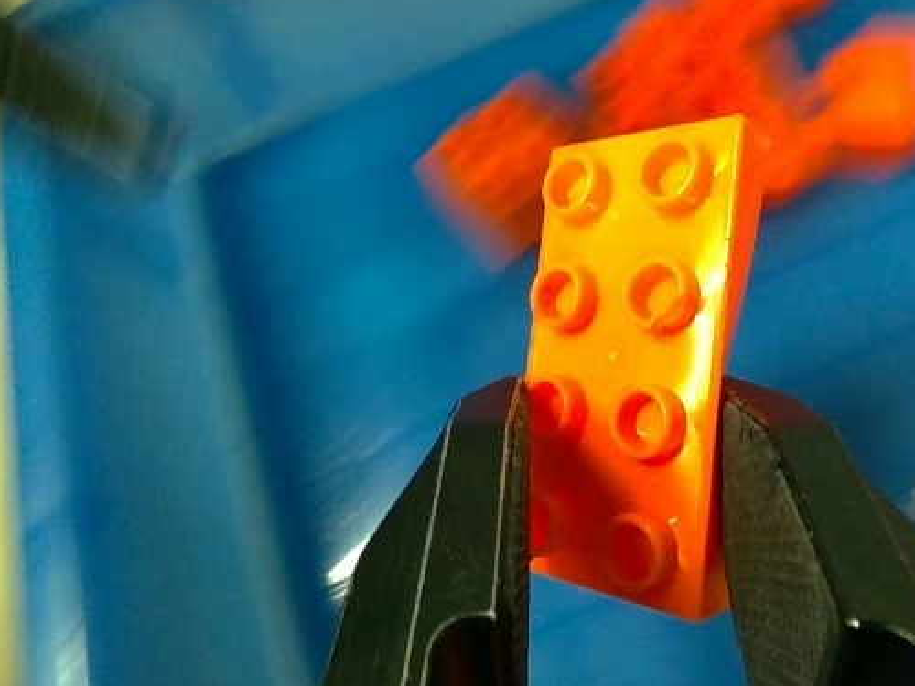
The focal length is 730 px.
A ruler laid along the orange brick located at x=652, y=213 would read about 61 millimeters.
